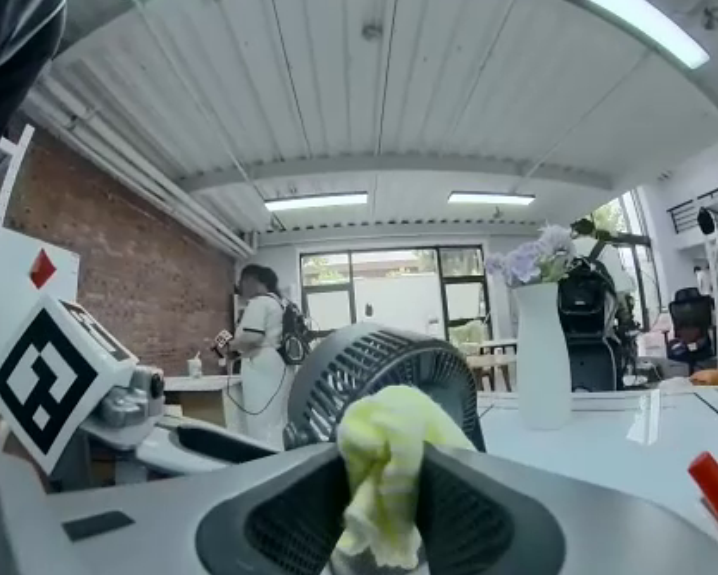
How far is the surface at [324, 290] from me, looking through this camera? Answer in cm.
Maybe 449.0 centimetres.

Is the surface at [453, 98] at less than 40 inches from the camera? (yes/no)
no

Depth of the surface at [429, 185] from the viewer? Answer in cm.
Depth: 333.2 centimetres.

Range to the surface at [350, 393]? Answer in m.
0.145 metres from the camera.

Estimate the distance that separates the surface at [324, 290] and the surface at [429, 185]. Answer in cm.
About 238.8 centimetres, straight-line.

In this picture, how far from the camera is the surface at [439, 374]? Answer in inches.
I'd estimate 6.6 inches.

